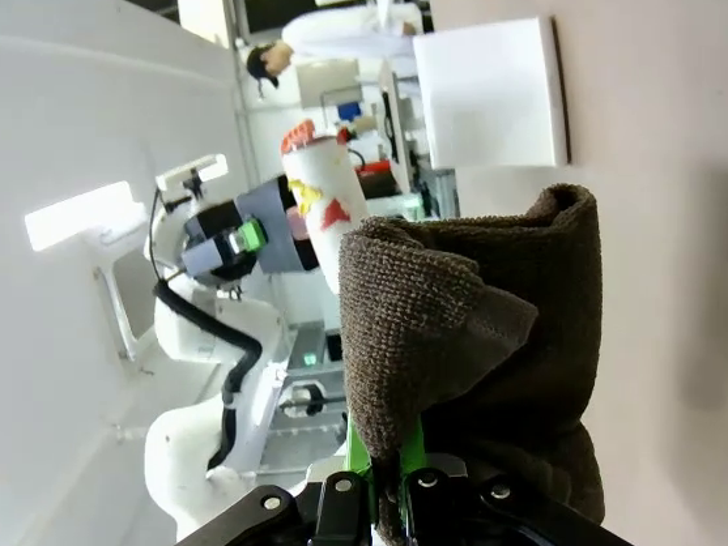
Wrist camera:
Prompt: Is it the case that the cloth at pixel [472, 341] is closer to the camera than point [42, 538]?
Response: Yes.

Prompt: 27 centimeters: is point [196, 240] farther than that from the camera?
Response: Yes.

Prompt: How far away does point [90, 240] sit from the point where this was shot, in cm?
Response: Approximately 236.5 centimeters.

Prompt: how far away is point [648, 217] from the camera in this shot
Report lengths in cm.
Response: Approximately 21.8 centimeters.

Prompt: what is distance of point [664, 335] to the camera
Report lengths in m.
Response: Approximately 0.215 meters.

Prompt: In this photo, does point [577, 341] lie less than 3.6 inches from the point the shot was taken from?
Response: No.

